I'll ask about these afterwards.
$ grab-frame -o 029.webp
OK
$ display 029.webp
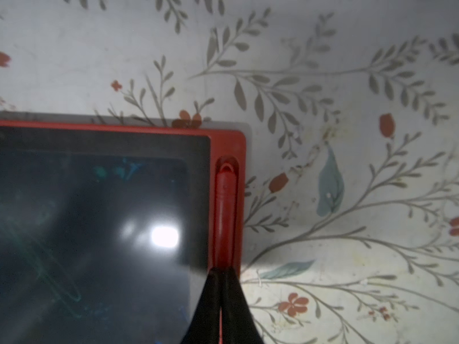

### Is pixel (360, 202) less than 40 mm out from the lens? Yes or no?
No

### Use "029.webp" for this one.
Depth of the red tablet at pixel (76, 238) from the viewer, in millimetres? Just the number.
95

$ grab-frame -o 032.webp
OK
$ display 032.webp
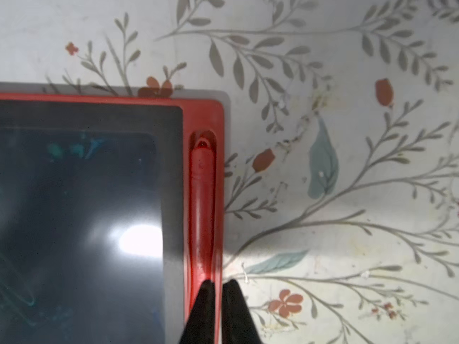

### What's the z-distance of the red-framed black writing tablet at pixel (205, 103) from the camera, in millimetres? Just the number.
88

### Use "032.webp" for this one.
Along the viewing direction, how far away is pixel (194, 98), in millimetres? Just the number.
88

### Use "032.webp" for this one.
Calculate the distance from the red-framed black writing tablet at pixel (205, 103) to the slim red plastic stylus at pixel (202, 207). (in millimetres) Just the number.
38

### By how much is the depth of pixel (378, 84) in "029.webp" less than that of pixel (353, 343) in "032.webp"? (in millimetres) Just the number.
48

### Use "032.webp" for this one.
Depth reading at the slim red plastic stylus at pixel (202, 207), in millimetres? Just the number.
96

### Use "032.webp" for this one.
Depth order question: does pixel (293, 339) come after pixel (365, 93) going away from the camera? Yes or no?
Yes

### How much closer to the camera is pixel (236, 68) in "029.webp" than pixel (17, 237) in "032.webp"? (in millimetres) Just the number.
24

